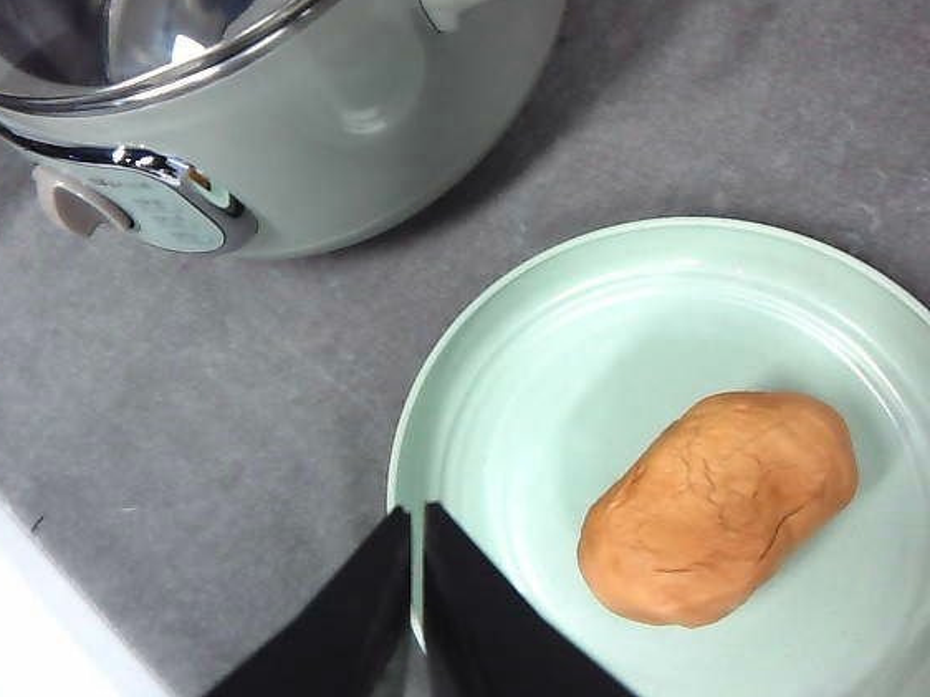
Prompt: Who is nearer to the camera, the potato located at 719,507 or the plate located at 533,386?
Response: the potato

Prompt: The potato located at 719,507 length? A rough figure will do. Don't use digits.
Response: nine centimetres

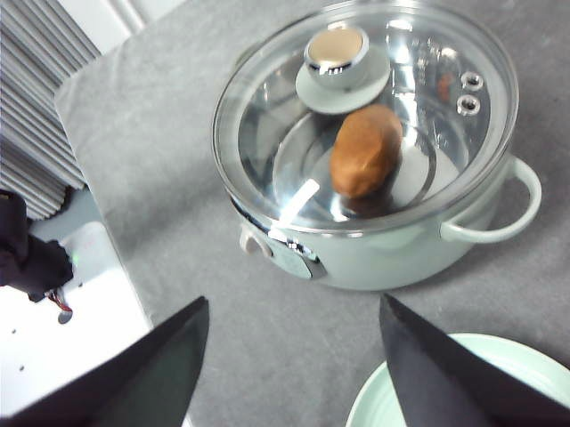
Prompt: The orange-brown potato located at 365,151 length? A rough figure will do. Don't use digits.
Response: nine centimetres

